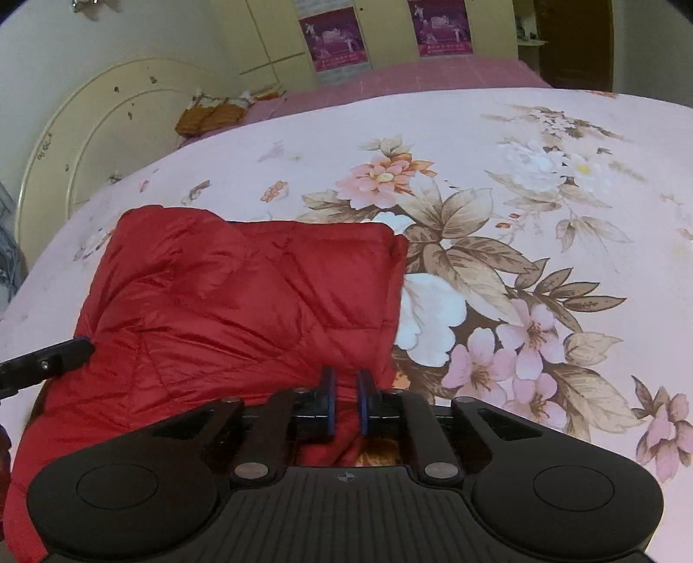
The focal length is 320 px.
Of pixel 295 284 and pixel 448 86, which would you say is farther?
pixel 448 86

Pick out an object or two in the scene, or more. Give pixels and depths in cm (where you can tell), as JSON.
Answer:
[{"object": "pink floral bedspread", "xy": [542, 143], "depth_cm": 28.5}, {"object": "orange-brown folded cloth", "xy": [212, 115], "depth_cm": 140.9}, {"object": "cream rounded headboard", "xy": [87, 134]}, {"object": "red quilted puffer jacket", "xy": [243, 299], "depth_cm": 13.9}]

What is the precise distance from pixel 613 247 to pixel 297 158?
0.355 m

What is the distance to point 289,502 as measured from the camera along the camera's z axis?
5.1cm

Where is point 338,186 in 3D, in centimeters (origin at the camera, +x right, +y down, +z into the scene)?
(-1.0, -11.1, 30.8)

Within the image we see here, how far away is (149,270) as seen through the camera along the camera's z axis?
18.1 cm

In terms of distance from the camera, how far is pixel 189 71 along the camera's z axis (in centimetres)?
135.5

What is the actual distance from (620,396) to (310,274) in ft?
0.610

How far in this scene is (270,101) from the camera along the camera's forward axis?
5.205ft

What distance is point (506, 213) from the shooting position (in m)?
0.231

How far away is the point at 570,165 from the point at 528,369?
236 mm

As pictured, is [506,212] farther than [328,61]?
No

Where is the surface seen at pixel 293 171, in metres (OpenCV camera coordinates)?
(-0.066, -0.150, 0.358)

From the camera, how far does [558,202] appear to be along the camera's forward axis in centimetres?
22.6

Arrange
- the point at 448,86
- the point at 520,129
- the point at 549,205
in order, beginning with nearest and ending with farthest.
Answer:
the point at 549,205, the point at 520,129, the point at 448,86

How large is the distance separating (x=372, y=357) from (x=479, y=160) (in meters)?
0.249

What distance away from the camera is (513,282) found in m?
0.191

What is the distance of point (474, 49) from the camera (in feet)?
5.165
